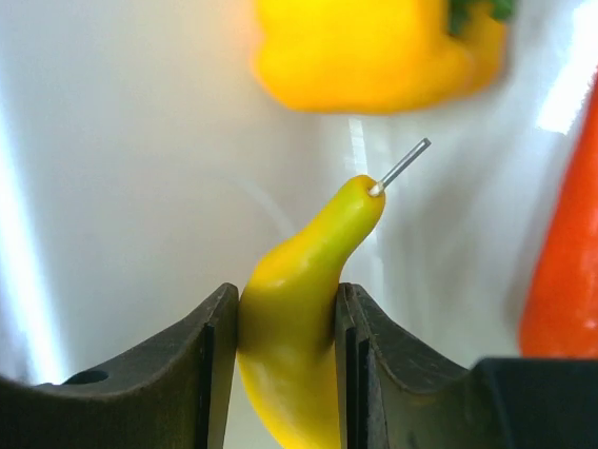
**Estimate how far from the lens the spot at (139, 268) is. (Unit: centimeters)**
14.5 cm

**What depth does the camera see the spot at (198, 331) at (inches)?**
3.9 in

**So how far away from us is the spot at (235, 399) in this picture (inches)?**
6.9 in

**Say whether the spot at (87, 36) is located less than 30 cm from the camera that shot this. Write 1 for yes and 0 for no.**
1

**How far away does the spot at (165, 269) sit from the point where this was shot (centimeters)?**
15.4 cm

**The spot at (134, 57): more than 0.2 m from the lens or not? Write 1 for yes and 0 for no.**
0

